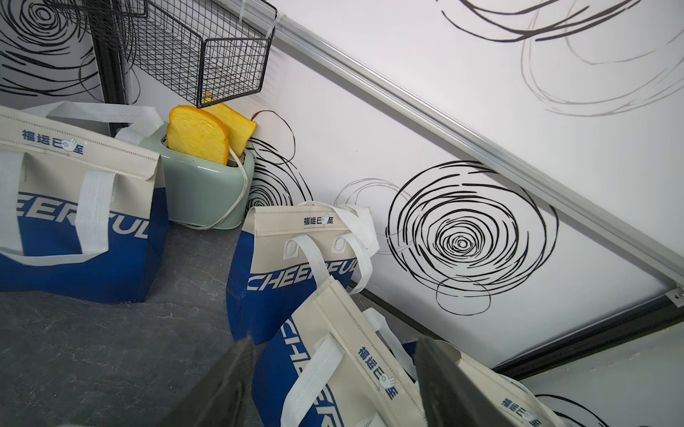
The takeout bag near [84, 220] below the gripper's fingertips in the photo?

No.

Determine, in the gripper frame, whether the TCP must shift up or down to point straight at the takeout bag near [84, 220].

Down.

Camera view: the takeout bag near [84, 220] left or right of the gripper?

Left.

